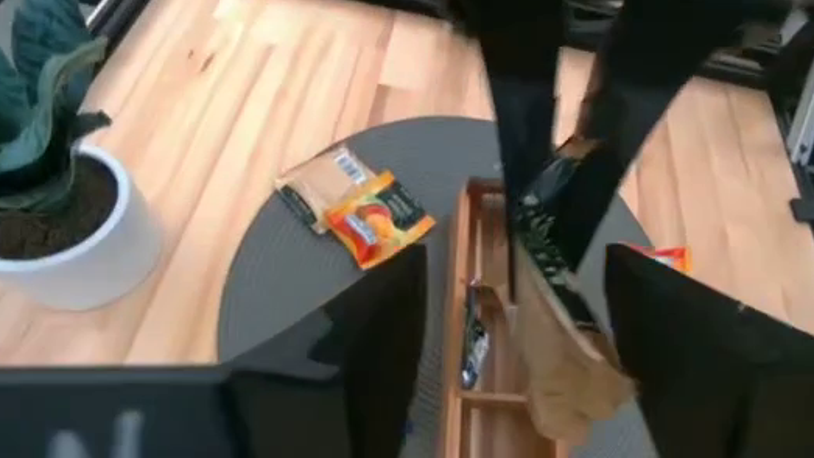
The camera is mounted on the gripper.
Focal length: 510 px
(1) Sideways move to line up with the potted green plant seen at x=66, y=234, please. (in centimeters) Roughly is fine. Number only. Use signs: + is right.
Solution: -26
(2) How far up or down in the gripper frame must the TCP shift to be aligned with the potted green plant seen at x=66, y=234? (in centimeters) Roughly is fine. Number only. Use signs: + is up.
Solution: -8
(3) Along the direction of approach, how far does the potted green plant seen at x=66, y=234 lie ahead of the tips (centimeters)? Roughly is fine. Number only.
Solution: 18
